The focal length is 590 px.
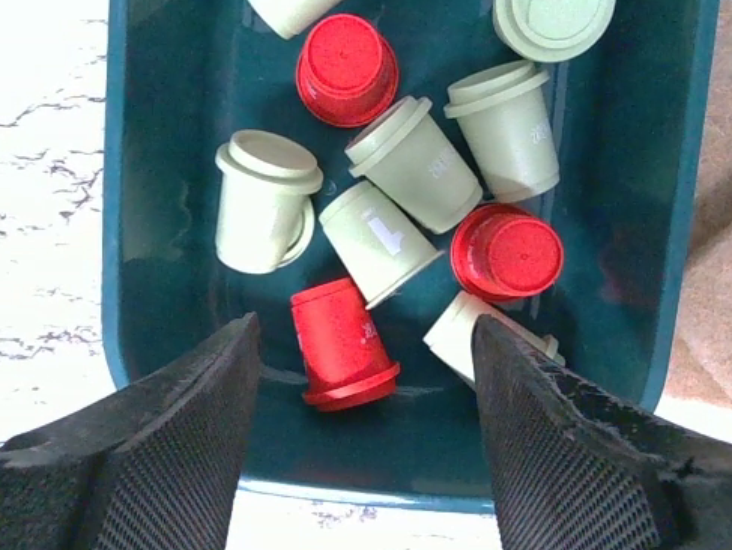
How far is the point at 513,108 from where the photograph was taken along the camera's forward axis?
0.19 m

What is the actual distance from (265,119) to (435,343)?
0.345 feet

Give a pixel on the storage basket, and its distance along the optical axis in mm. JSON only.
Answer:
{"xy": [139, 125], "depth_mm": 173}

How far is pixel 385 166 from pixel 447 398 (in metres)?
0.09

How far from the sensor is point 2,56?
23.0 centimetres

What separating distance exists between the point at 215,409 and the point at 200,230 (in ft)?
0.41

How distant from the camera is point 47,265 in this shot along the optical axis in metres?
0.24

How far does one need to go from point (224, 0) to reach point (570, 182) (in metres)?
0.14

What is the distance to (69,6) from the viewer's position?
0.23 metres

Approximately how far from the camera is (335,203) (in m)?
0.20

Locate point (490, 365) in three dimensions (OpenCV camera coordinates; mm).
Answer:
(26, 19, 124)

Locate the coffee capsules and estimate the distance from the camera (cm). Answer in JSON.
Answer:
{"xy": [415, 163], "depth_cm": 19.8}

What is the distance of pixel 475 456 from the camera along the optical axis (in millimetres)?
196

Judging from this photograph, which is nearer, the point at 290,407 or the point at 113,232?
the point at 113,232

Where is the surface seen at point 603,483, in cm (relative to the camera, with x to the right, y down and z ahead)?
(2.6, 2.3, 6.5)

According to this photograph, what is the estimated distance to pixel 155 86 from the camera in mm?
180

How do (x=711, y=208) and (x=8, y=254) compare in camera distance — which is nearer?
(x=711, y=208)

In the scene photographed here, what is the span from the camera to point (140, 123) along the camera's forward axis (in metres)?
0.17

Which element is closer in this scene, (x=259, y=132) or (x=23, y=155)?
(x=259, y=132)
